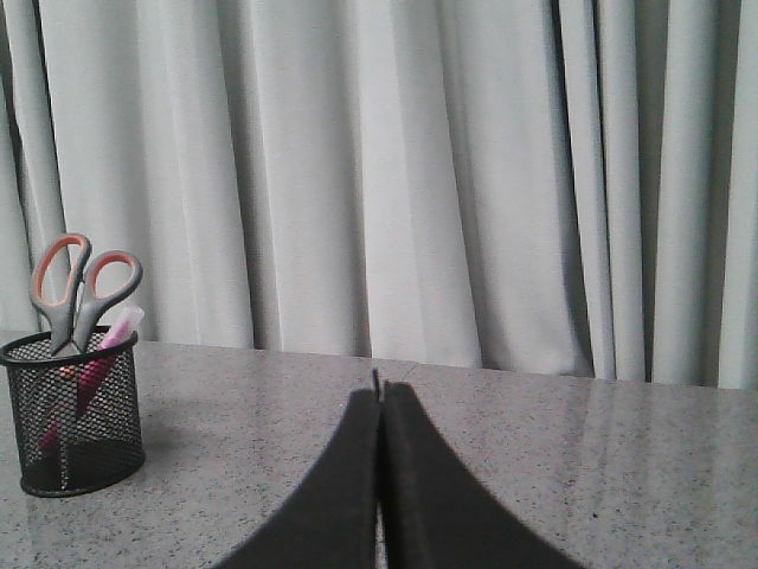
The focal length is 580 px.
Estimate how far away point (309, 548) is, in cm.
6.4
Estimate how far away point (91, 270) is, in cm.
47.9
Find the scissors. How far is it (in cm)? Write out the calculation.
Location: (69, 337)
Endpoints: (39, 262), (103, 313)
Apparent size = sqrt((103 - 39)^2 + (313 - 262)^2) = 82 px
Actual size ≈ 6.7 cm
Distance = focal length * actual size / apparent size = 580 * 6.7 / 82 = 47.4 cm
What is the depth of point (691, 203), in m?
0.57
